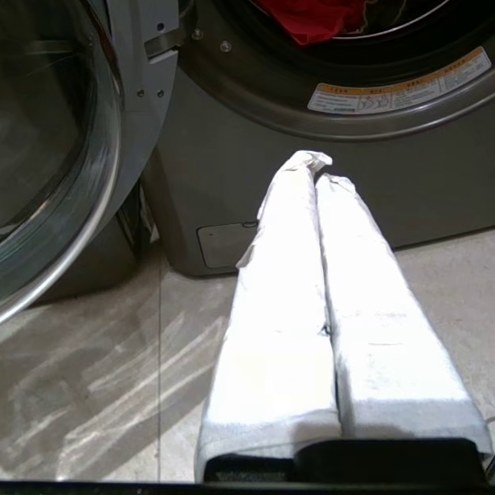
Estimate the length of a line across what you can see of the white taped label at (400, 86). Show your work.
Real span ≈ 23.5 cm
Edge pixels: (309, 108), (491, 66)
Apparent span = √((491 - 309)² + (108 - 66)²) = 187 px
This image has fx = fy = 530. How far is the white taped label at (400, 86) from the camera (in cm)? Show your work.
Depth = focal length × real span / apparent span = 530 × 23.5 / 187 = 66.6 cm
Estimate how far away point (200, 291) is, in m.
0.867
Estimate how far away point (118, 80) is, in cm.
43.5
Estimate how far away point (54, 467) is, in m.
0.709
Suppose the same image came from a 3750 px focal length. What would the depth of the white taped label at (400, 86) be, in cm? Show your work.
Depth = focal length × real span / apparent span = 3750 × 23.5 / 187 = 471.3 cm
